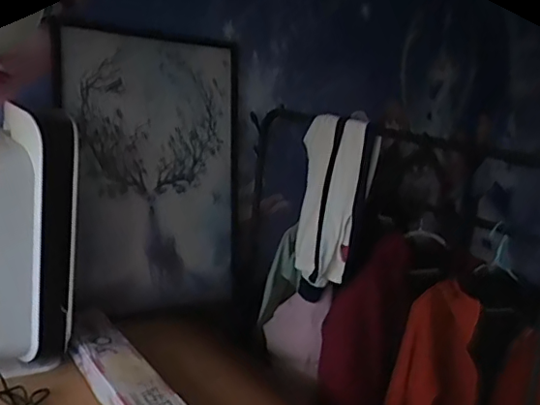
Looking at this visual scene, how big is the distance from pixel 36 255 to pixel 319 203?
640 mm

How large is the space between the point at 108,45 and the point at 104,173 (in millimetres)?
337

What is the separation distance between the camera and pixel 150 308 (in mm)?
1471

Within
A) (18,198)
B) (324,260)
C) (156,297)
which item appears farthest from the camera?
(156,297)

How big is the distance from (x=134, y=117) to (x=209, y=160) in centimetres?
24.2

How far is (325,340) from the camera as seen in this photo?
1.386 m

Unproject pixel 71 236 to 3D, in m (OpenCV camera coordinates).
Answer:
(-0.408, 0.070, 1.147)

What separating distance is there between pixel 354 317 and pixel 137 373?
51.4cm

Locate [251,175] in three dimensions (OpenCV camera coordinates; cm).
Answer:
(-5.6, -7.8, 164.9)

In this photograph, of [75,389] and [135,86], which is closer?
[75,389]

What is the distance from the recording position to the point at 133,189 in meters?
1.485

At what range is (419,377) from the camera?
1.259 meters

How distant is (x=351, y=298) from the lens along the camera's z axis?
4.415 ft

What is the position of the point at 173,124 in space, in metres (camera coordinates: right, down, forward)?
(-0.269, -0.218, 1.565)

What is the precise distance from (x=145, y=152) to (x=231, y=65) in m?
0.389

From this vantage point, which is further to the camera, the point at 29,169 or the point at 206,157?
the point at 206,157

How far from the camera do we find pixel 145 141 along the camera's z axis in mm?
1512

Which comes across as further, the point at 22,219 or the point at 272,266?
the point at 272,266

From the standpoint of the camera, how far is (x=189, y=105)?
1.595m

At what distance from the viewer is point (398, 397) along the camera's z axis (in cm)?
127.4

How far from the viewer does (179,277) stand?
1.526 m

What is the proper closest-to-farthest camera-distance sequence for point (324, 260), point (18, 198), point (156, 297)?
point (18, 198) < point (324, 260) < point (156, 297)

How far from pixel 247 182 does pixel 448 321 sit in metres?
0.705
